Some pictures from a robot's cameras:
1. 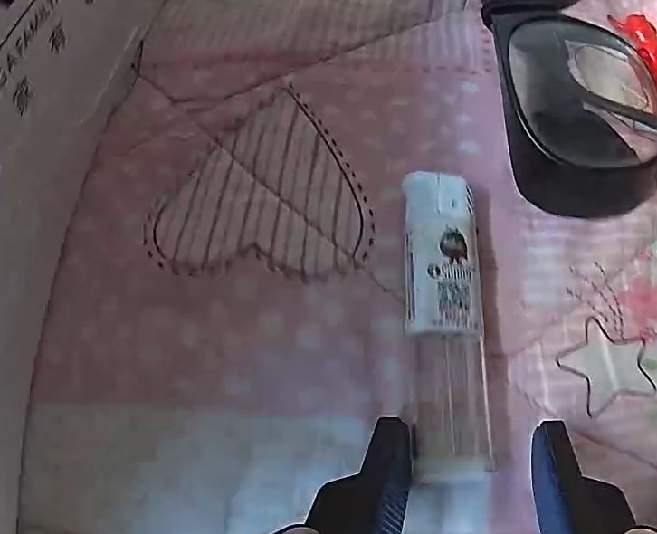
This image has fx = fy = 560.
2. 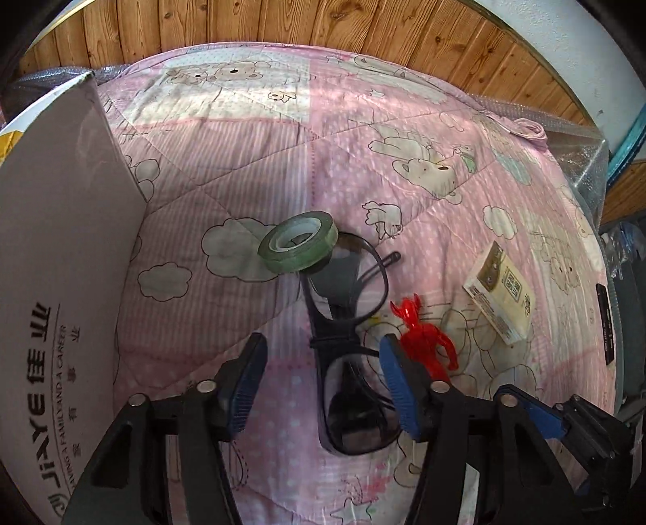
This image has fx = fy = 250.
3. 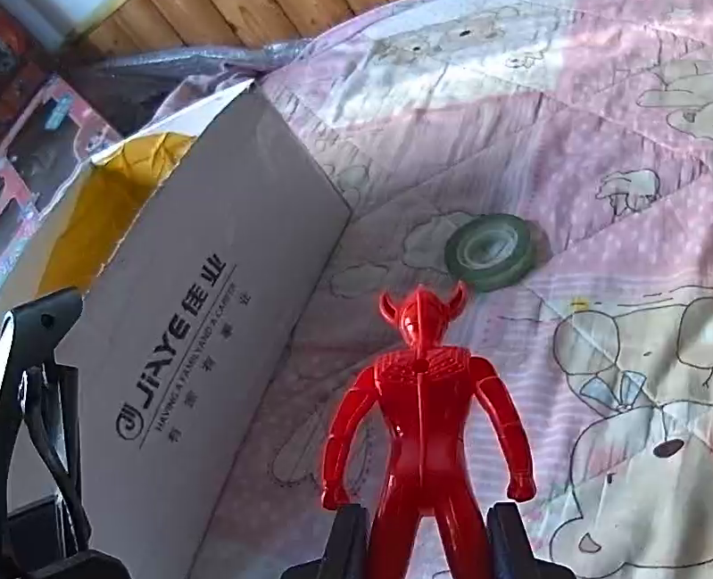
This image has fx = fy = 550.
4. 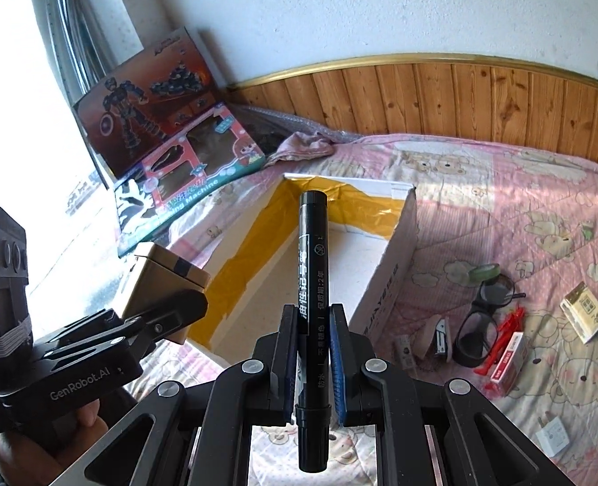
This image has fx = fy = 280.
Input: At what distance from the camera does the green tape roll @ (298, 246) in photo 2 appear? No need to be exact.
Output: about 136 mm
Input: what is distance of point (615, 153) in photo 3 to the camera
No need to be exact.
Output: about 289 mm
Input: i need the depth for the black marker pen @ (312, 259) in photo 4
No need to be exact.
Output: about 122 mm
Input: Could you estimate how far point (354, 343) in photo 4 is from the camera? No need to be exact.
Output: about 93 mm
